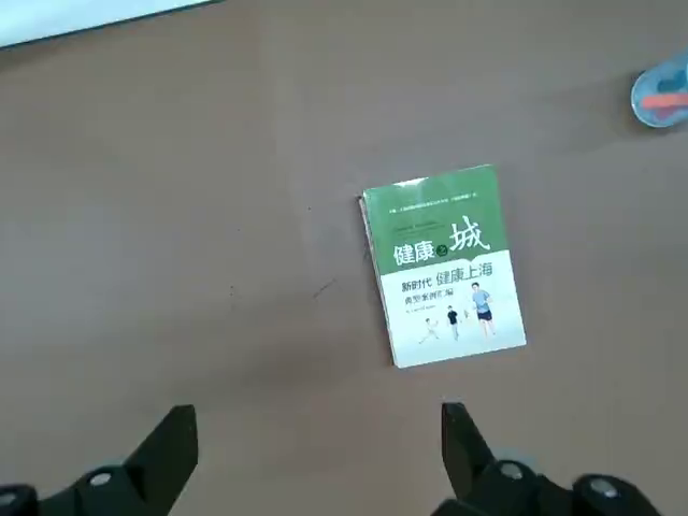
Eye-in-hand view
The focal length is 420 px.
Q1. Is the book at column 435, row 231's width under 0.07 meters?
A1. No.

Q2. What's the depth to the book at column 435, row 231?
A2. Around 54.0 centimeters.

